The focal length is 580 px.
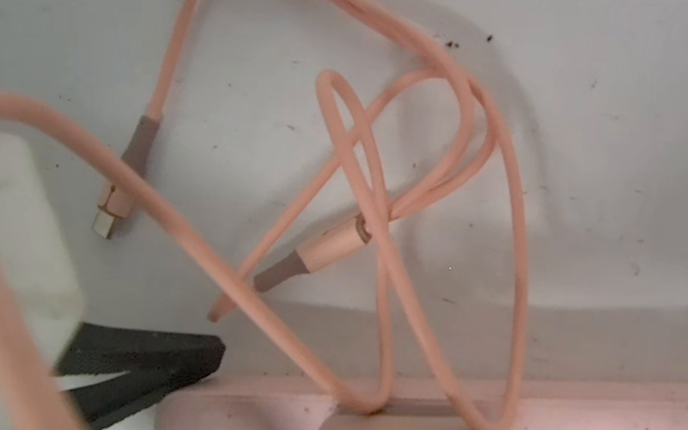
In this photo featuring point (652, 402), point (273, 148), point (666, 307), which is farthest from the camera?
point (273, 148)

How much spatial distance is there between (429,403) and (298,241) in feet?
0.21

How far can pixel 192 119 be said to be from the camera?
197 millimetres

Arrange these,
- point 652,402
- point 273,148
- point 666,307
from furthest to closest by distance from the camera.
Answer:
point 273,148
point 666,307
point 652,402

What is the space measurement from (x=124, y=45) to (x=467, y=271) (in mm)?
132

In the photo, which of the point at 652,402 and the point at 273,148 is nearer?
the point at 652,402

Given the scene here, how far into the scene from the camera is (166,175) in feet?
0.65

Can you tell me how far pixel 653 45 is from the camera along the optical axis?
16.4 cm

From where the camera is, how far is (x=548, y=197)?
170mm

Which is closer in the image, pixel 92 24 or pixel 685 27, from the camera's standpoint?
pixel 685 27

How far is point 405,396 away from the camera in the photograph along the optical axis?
152mm

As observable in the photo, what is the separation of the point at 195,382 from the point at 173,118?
7.9 centimetres

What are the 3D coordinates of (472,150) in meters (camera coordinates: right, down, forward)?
(0.041, -0.019, 0.175)

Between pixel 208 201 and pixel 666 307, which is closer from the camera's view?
pixel 666 307

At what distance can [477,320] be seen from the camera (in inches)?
6.84

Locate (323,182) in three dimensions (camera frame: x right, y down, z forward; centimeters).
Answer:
(-0.5, -1.0, 18.6)

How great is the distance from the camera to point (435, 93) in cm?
17.8

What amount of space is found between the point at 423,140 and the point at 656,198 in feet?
0.24

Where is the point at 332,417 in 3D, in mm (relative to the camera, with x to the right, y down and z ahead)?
(-2, 48, 147)

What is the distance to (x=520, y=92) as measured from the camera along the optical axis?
172mm

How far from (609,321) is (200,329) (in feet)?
0.42

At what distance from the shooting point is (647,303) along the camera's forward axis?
16.2 centimetres

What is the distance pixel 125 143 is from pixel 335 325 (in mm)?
89
